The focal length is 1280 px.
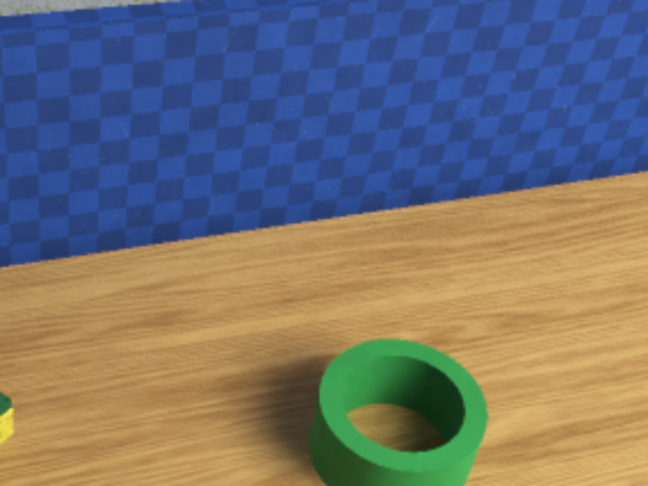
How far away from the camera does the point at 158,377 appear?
0.823 meters

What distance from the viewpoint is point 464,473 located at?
769 millimetres

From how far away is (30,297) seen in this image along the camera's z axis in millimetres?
857

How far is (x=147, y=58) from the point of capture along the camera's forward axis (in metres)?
0.888
